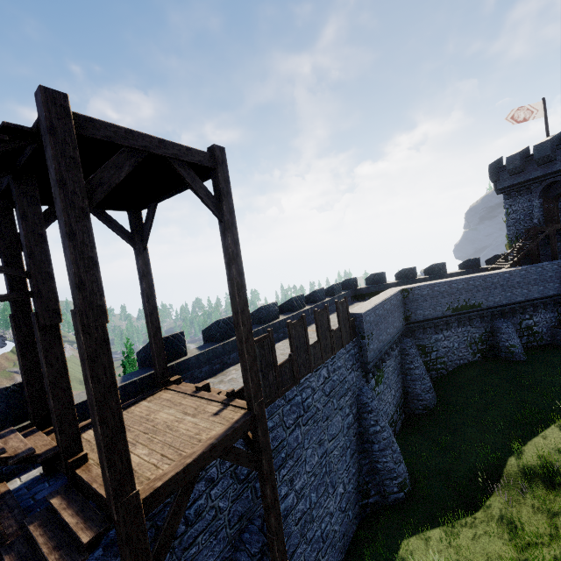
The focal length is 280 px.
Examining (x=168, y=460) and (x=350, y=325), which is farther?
(x=350, y=325)

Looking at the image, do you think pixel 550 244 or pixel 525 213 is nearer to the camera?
pixel 550 244

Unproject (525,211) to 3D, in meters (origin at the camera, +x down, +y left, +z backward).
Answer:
(-6.67, -23.73, -27.17)

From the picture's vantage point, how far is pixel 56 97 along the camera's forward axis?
3.81 meters

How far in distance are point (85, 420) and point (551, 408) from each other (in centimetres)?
2189

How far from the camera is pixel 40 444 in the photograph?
540cm

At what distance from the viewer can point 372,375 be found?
1556 cm

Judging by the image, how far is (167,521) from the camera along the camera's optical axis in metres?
4.62

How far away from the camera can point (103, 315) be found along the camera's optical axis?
13.3ft

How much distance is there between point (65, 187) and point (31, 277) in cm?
229

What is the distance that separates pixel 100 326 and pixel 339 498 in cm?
1230

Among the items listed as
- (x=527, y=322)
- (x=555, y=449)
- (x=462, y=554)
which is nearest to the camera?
(x=462, y=554)

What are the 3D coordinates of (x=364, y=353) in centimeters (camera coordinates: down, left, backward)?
(371, -425, -1423)

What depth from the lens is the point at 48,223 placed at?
22.4 feet

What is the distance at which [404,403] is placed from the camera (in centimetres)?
2000

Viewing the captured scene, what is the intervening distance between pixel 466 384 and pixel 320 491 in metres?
14.9

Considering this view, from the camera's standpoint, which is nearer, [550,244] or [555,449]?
[555,449]

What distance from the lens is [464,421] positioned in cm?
1712

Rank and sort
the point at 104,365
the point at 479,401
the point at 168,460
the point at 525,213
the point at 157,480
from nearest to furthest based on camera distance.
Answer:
the point at 104,365
the point at 157,480
the point at 168,460
the point at 479,401
the point at 525,213

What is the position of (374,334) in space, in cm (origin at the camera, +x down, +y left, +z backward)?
(292, -510, -1517)

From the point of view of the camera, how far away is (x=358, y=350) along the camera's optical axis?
14.4 m

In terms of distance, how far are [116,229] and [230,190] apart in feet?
13.3

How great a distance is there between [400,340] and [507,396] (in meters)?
6.82
